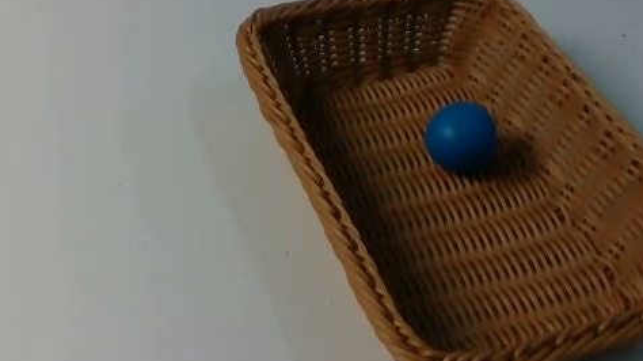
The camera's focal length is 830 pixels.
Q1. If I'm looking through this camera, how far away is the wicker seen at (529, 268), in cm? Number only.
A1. 48.9

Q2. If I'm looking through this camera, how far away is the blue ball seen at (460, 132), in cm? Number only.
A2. 51.3

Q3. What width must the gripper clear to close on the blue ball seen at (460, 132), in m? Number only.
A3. 0.042

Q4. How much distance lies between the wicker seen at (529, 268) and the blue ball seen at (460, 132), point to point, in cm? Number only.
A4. 9.2

